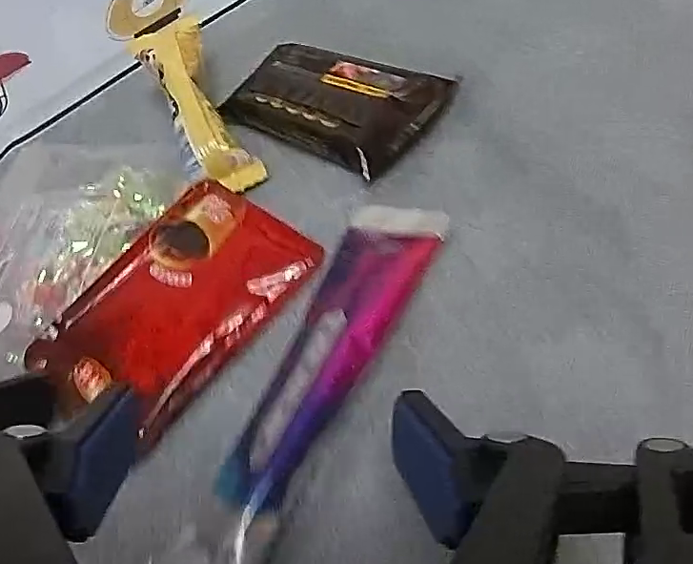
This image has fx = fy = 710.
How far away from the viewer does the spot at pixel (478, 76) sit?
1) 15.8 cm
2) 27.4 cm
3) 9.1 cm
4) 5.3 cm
2

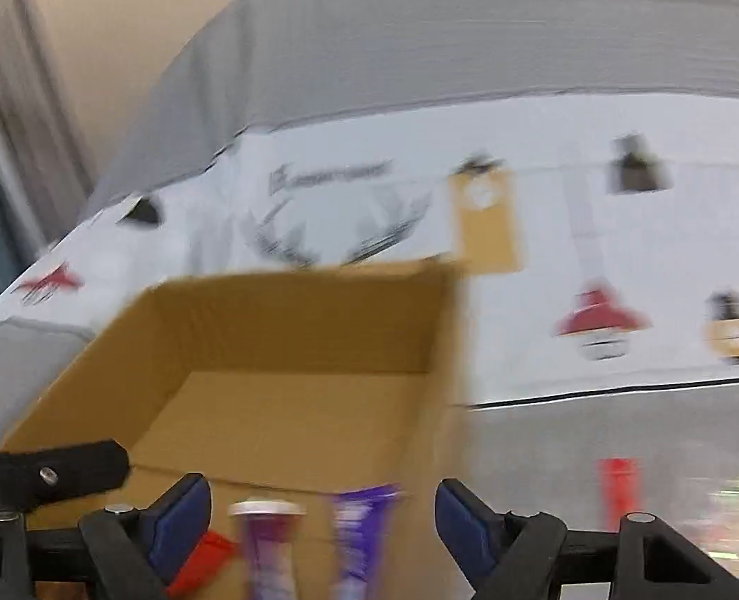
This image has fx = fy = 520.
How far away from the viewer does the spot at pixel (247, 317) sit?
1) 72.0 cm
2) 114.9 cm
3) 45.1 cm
3

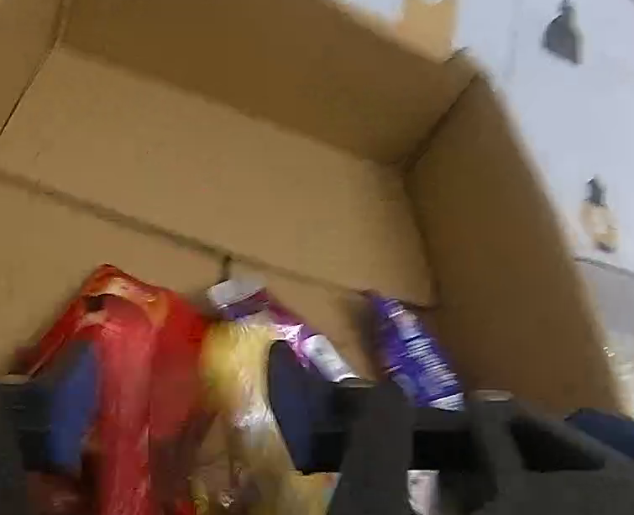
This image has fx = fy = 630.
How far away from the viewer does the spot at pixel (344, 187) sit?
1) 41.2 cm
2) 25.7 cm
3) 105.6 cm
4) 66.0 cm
1

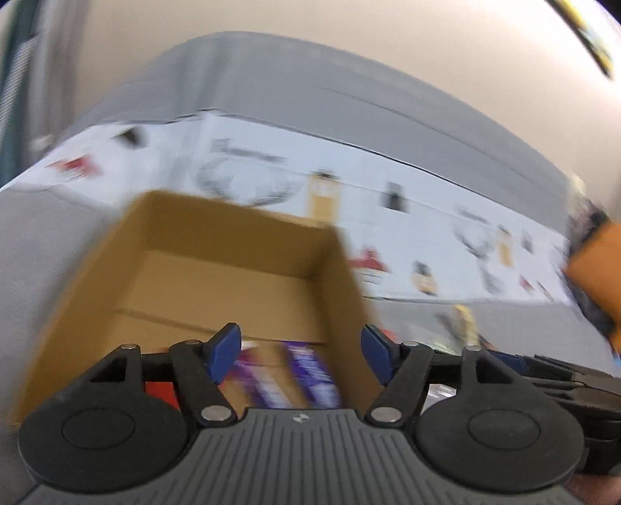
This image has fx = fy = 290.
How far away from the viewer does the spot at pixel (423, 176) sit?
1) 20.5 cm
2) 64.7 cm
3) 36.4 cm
2

